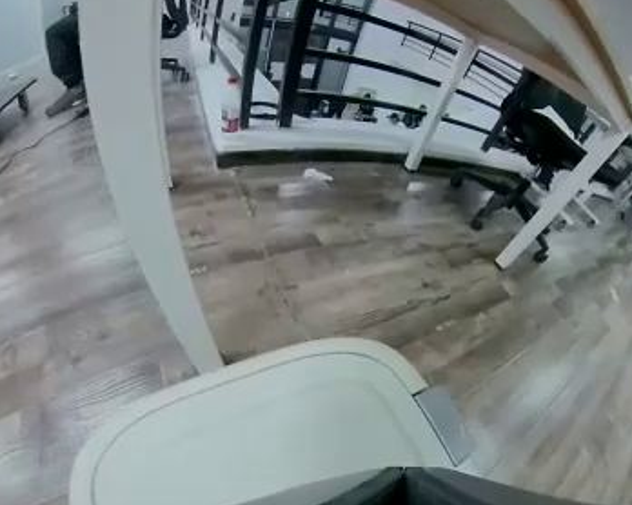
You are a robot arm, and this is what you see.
point-to-point distance the surface at x=278, y=100–the surface at x=602, y=411	71.6 inches
the surface at x=598, y=496 distance from the surface at x=522, y=260	41.7 inches
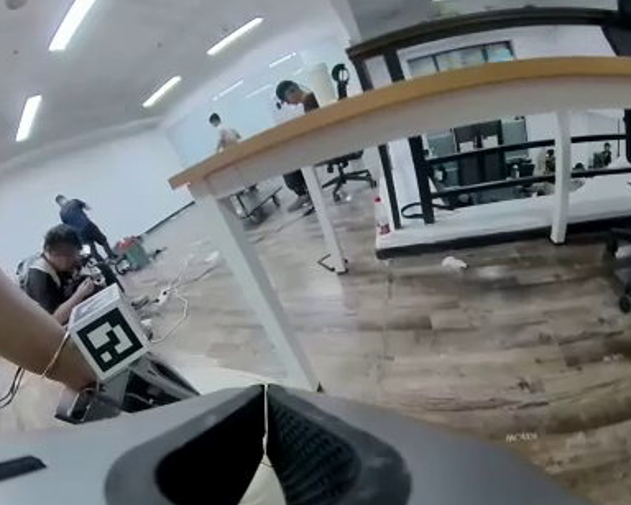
point-to-point distance the surface at x=112, y=157–the surface at x=424, y=234	237.7 inches
the surface at x=470, y=380 distance from the surface at x=181, y=247	127.1 inches
